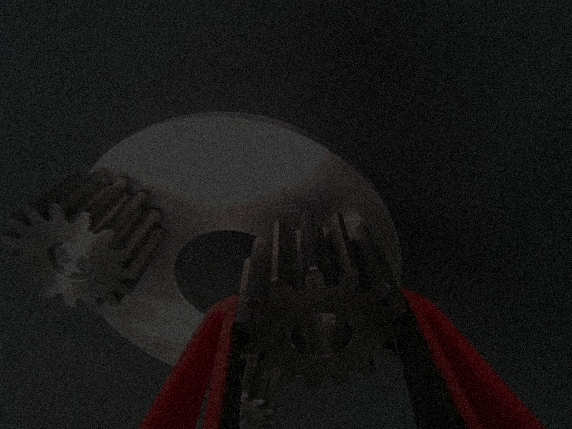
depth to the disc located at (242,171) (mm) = 121
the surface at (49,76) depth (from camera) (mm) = 117
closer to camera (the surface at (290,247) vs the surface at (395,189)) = surface at (290,247)
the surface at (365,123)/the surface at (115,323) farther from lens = surface at (115,323)
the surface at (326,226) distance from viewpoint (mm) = 97
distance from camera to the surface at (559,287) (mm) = 149
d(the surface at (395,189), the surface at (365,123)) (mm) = 28
